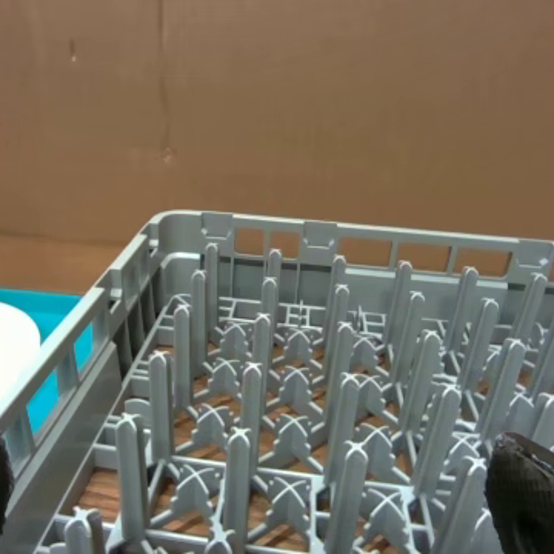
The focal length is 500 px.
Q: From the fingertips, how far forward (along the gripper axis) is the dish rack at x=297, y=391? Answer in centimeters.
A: roughly 22.4 centimetres
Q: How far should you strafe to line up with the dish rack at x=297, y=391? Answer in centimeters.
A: 3.6 centimetres right
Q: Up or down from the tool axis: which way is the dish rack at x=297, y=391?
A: down
